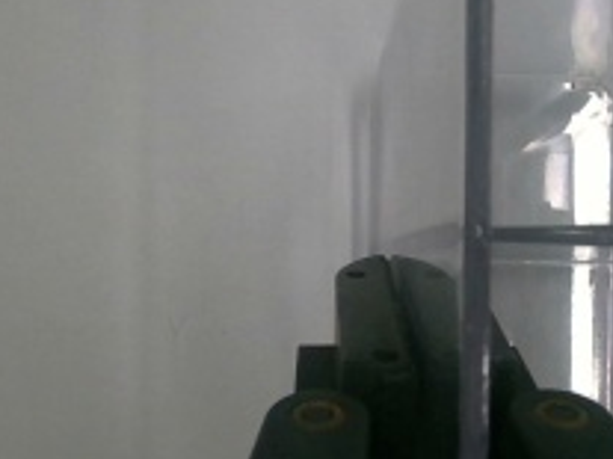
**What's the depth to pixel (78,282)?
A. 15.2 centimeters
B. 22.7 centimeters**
A

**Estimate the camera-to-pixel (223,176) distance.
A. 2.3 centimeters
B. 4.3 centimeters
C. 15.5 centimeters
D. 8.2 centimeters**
C

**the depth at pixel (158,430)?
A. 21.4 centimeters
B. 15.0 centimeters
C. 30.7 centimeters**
B

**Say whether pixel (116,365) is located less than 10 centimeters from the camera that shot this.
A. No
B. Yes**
A

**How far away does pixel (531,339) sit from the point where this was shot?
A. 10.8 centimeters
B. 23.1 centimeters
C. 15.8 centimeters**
C

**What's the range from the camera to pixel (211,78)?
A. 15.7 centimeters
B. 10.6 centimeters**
A

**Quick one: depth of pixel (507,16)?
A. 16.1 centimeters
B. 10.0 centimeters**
A

